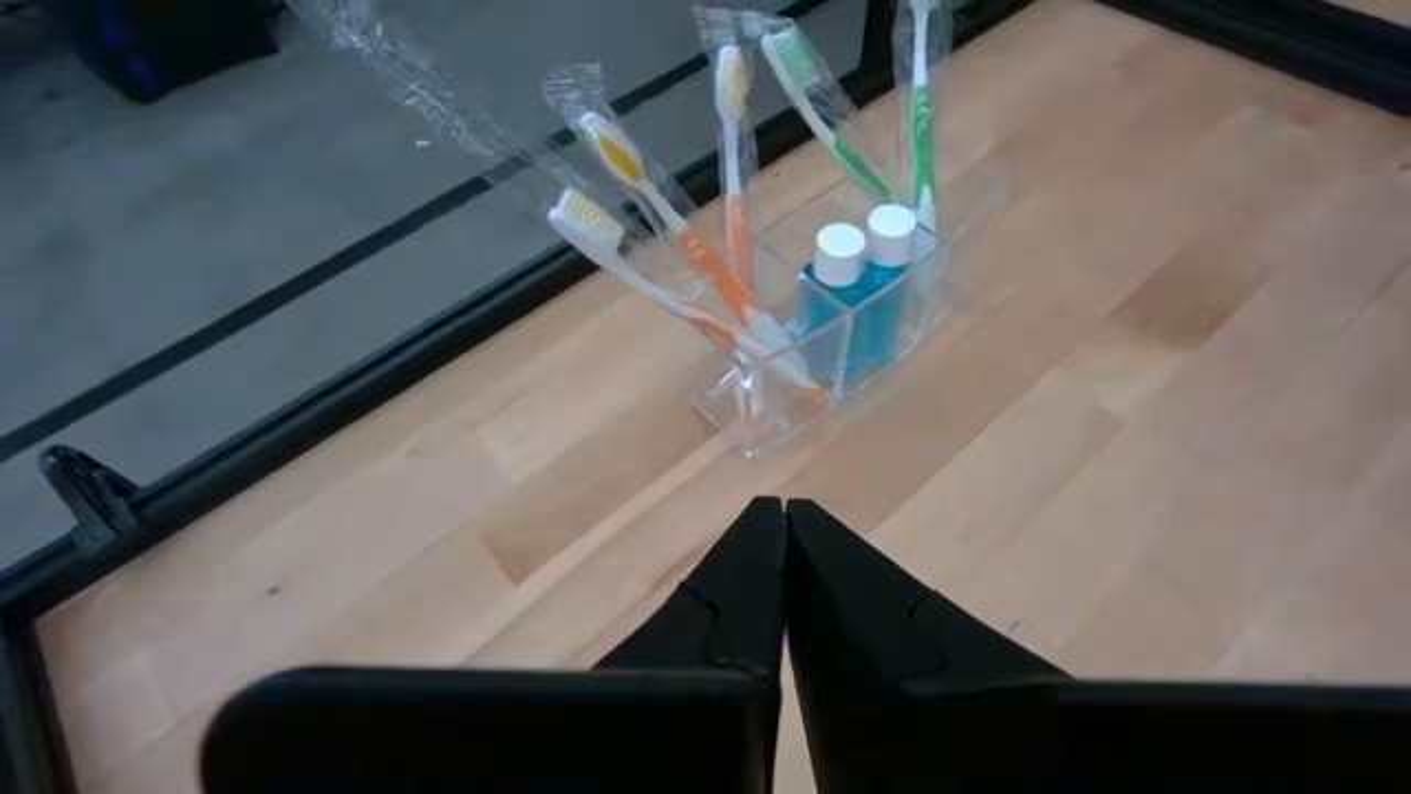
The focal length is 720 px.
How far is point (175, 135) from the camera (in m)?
2.12
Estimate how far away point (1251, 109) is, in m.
0.52
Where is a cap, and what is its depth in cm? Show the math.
Location: (889, 219)
Endpoints: (891, 206), (891, 265)
Size in the image = 265 − 206 = 59 px
True size ≈ 2.8 cm
Distance = focal length × true size / size in the image = 720 × 2.8 / 59 = 34.2 cm
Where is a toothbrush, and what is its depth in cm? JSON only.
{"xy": [785, 45], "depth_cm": 30.6}
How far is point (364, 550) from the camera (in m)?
0.36
